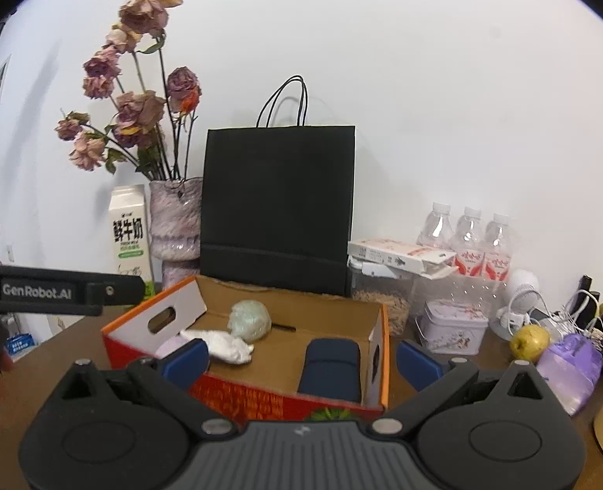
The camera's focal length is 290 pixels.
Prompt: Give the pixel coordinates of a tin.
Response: (453,327)

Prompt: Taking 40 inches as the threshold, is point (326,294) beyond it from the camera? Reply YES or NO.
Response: NO.

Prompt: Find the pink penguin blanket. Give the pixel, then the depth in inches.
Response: I can't answer that: there isn't a pink penguin blanket in the photo.

